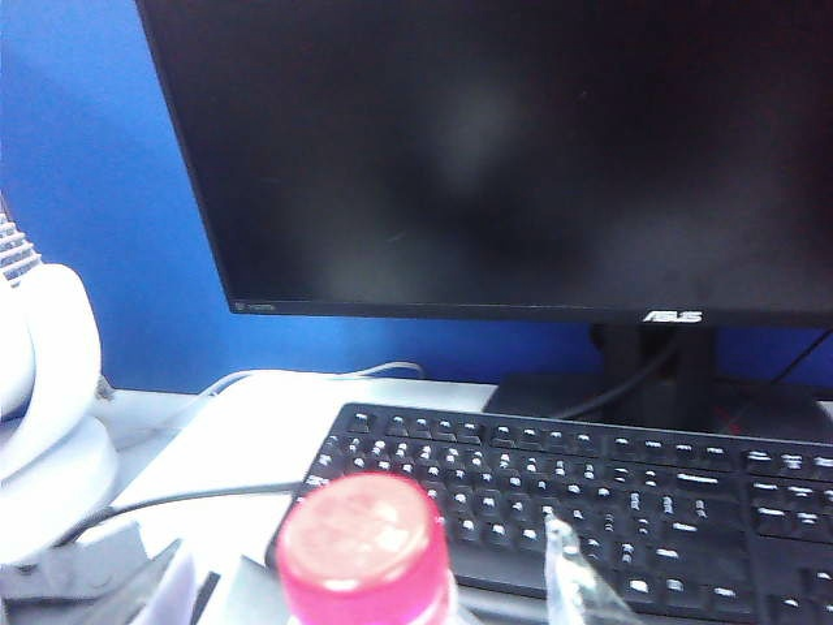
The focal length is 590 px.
Question: Need to align with the red cap: what's my horizontal and vertical correction?
A) left 0.5 cm and up 2.9 cm
B) left 0.5 cm and down 2.9 cm
Answer: B) left 0.5 cm and down 2.9 cm

Question: Estimate the distance from the fingertips to the keyboard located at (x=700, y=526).
A) 56.7 cm
B) 10.8 cm
C) 32.6 cm
D) 18.8 cm
Answer: C) 32.6 cm

Question: The red cap — how far ahead of the fingertips along the approach axis?
Answer: 1.9 cm

